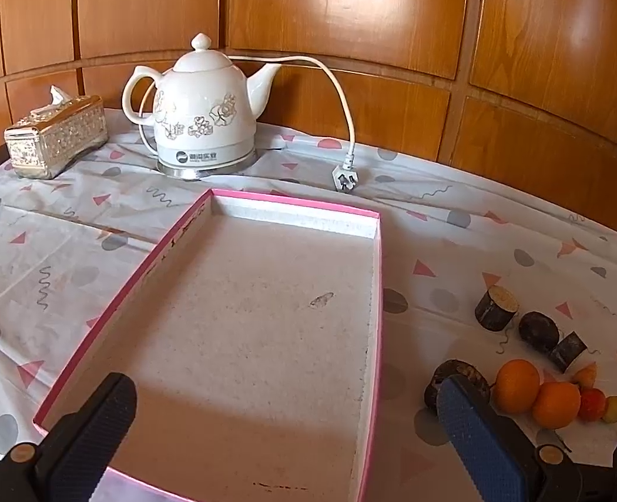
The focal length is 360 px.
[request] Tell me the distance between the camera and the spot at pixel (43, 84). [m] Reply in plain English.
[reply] That's 0.65 meters.
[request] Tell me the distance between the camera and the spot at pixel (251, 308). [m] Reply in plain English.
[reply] That's 0.28 meters.
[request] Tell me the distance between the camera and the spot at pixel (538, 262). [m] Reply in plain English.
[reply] That's 0.38 meters.
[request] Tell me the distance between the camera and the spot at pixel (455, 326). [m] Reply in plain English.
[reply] That's 0.29 meters.
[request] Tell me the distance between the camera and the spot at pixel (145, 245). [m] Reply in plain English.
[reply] That's 0.34 meters.
